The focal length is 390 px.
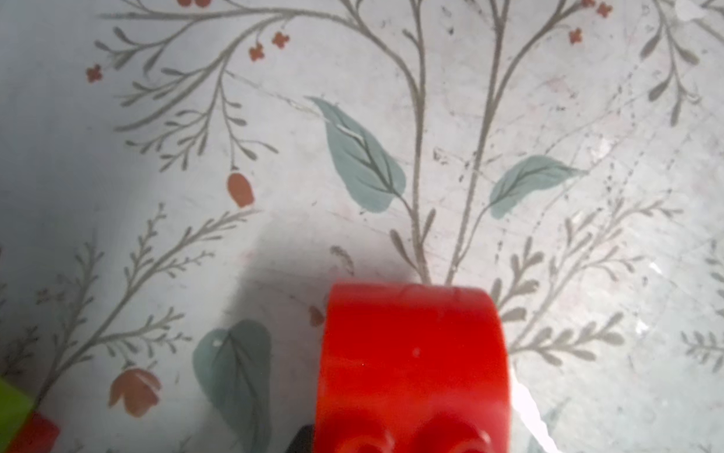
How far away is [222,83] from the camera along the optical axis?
0.336ft

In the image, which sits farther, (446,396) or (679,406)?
(679,406)

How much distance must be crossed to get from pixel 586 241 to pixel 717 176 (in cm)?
4.1

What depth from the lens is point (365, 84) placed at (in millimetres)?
102

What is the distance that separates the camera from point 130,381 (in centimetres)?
10.1

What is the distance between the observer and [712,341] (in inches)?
3.94

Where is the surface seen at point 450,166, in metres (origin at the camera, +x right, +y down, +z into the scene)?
(0.024, -0.015, 0.102)

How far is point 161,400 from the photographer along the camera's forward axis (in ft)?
0.332

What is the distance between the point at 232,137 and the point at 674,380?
13.1 cm

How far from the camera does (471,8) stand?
102 millimetres

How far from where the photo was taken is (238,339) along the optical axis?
0.101 meters

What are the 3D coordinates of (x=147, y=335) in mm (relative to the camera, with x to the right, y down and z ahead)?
(-53, 25, 102)

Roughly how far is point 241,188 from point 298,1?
48 millimetres

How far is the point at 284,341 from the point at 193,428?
0.030 meters

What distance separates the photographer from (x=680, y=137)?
0.331 ft

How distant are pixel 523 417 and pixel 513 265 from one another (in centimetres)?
3.7

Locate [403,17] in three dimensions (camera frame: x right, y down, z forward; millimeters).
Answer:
(11, -52, 102)

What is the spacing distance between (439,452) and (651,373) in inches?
2.96

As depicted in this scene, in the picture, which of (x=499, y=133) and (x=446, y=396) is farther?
(x=499, y=133)

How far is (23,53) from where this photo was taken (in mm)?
103

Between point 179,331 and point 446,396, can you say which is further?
point 179,331
